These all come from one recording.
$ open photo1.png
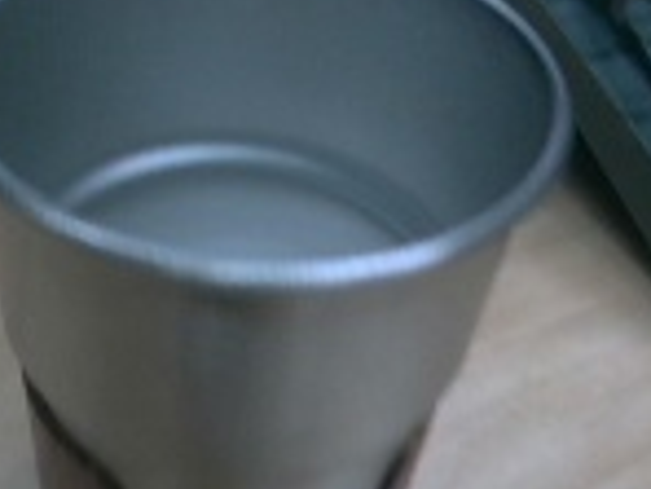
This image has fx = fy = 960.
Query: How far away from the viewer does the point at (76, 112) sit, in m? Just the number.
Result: 0.154
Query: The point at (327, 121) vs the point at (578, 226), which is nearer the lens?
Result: point at (327, 121)
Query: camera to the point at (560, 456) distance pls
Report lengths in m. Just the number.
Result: 0.188
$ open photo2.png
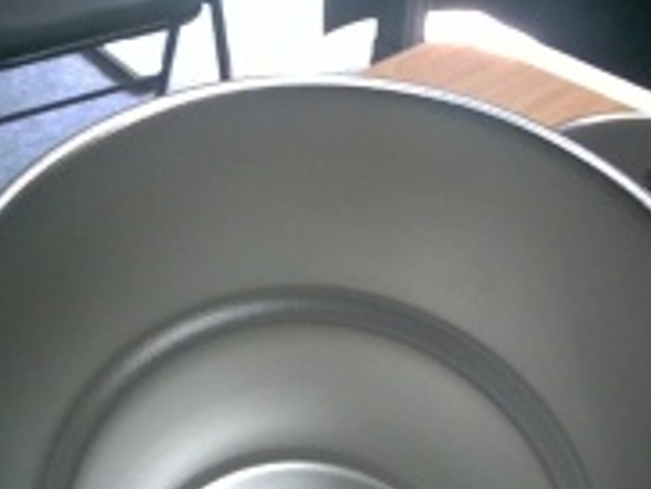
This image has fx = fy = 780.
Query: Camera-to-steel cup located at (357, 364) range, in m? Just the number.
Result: 0.110
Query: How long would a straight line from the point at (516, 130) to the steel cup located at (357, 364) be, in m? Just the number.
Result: 0.041
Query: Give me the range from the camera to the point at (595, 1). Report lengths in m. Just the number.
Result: 1.472
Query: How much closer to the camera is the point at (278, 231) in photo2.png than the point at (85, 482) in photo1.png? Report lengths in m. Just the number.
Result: 0.037
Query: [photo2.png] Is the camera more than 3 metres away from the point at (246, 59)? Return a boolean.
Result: false
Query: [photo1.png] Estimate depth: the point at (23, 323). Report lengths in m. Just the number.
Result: 0.118
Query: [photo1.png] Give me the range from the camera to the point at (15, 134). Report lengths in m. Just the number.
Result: 0.140
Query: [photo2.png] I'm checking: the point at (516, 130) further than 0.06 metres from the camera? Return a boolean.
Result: true
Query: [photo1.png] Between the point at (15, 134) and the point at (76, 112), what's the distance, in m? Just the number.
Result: 0.016
